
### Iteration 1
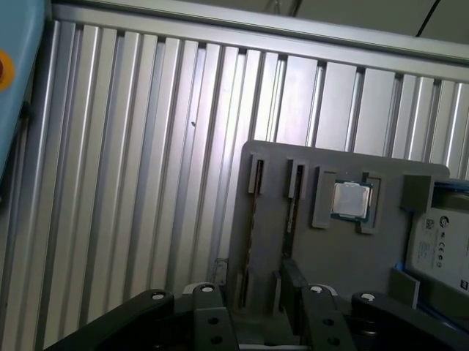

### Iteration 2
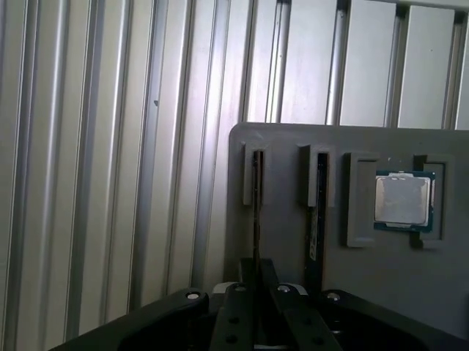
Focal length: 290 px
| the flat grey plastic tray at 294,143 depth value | 7.1 in |
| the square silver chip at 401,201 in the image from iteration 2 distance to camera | 6.8 in |
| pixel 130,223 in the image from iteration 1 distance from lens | 11.1 in |
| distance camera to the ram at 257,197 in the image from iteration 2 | 6.9 in |
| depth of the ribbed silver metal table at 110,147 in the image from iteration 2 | 7.3 in |
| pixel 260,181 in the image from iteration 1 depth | 10.6 in |
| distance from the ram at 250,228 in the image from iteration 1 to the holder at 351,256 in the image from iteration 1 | 4.1 in |
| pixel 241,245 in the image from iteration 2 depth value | 7.2 in |
